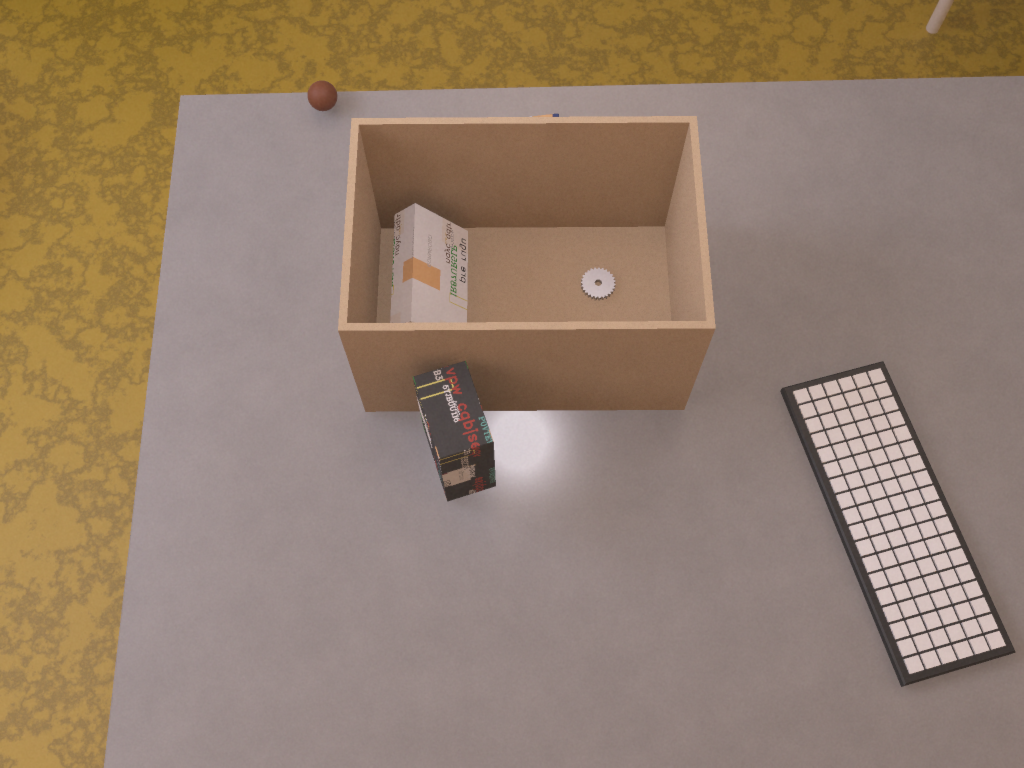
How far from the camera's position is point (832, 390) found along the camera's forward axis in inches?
50.81

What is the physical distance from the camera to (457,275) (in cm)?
132.6

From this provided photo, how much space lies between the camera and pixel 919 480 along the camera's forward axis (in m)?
1.246

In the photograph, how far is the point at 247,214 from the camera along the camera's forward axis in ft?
4.619

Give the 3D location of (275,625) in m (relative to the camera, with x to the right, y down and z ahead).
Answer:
(-0.260, 0.266, 1.200)

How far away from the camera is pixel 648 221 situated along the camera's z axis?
138.4 cm

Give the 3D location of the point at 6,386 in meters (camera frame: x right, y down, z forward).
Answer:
(-0.967, 0.005, 2.087)

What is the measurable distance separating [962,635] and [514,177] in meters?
0.716

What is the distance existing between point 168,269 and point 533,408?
0.498m

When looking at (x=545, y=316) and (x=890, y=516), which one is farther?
(x=545, y=316)

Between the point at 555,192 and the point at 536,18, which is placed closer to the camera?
the point at 555,192

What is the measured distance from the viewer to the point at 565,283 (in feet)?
4.474

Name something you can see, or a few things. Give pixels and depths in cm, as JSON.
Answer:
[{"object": "box", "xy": [456, 430], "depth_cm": 113.0}, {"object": "ball", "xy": [322, 95], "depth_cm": 143.8}]

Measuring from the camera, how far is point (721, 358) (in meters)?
1.326

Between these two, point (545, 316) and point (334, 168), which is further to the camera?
point (334, 168)

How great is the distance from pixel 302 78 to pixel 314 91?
99.4 cm

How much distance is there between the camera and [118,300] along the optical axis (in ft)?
7.084

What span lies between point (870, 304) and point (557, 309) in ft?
1.277
